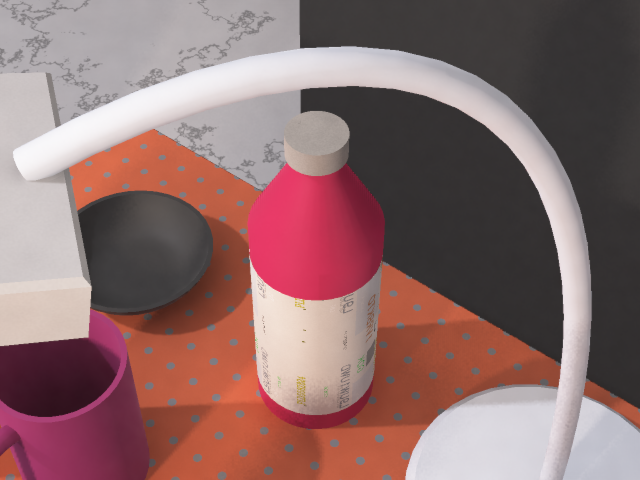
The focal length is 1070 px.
In three-dimensional space, how far apart are the spot at [11, 121] and the spot at [586, 34]? about 56.9 centimetres
Say which is nearer to the lens: the bowl at [143, 250] or the bottle at [316, 278]. the bottle
Distance of the spot at [8, 349] from the lens? about 54.5 centimetres
